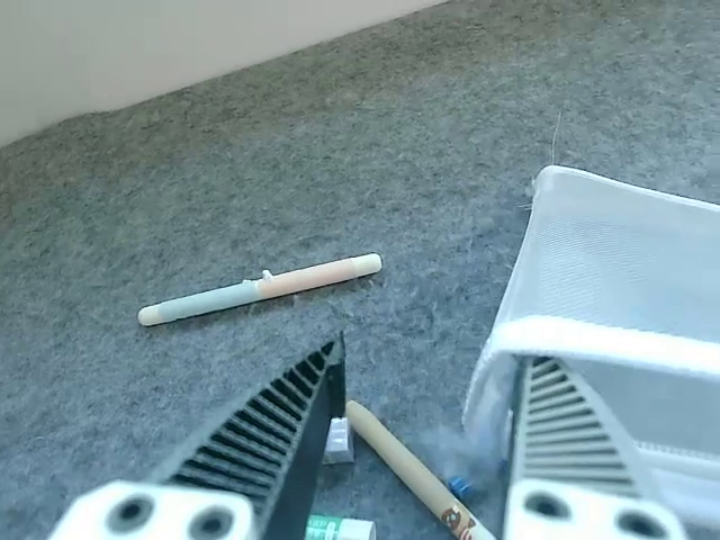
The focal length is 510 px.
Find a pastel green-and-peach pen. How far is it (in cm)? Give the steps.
Pixel: (261, 289)
Opposite edges: (139, 314), (380, 258)
Size in the image = √((380 − 139)² + (314 − 258)²) = 247 px
Actual size ≈ 14.2 cm
Distance = focal length × actual size / size in the image = 510 × 14.2 / 247 = 29.3 cm
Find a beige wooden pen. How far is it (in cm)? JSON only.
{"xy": [399, 461], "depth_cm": 21.9}
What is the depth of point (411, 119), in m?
0.374
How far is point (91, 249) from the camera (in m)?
0.345
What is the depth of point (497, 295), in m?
0.269
